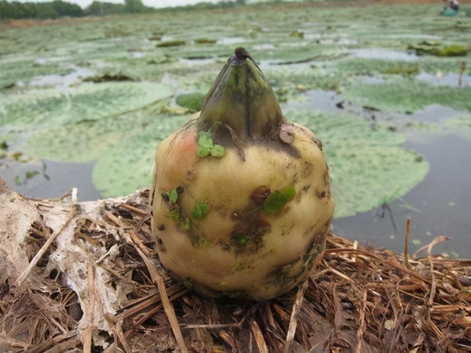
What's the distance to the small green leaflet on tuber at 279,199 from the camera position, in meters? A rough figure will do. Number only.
0.31

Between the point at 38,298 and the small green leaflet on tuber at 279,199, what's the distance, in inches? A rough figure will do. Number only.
6

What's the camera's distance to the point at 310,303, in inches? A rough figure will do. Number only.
14

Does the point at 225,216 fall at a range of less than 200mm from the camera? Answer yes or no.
No

